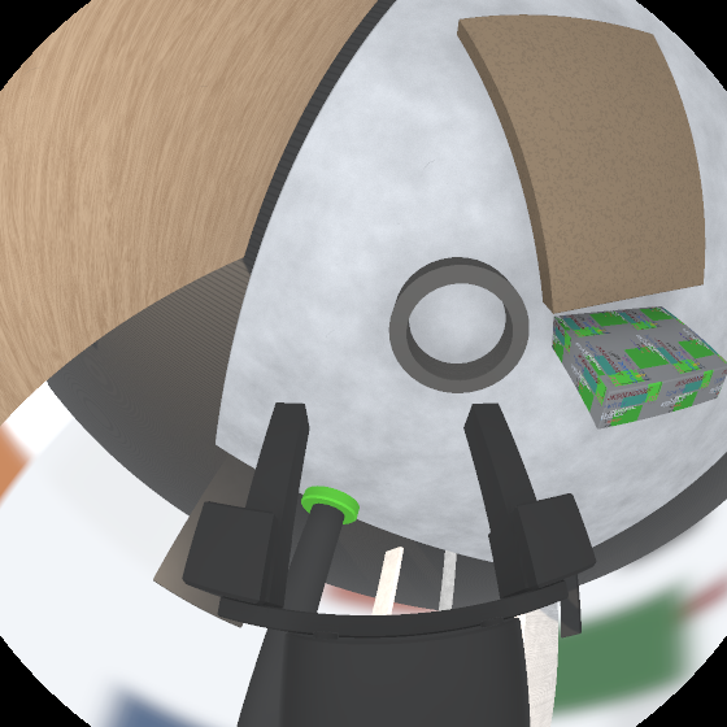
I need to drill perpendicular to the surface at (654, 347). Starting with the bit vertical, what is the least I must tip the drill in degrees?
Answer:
90 degrees
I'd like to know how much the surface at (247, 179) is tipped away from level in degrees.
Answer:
90 degrees
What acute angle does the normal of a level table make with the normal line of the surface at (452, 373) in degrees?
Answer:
89 degrees
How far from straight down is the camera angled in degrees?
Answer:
36 degrees
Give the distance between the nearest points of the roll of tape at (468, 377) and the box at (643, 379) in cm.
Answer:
2.8cm
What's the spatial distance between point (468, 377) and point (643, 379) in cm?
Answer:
12.9cm
